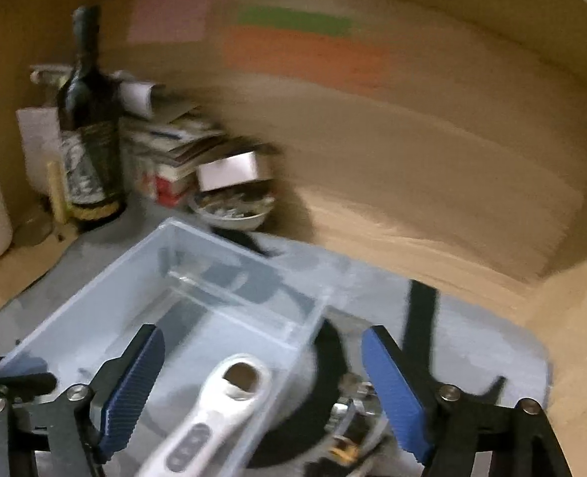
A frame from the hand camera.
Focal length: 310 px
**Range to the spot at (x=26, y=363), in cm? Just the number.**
13.8

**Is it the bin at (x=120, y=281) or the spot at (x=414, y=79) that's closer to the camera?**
bin at (x=120, y=281)

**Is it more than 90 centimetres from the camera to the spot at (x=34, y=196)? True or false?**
False.

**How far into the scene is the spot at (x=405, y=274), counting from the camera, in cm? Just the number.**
43.7

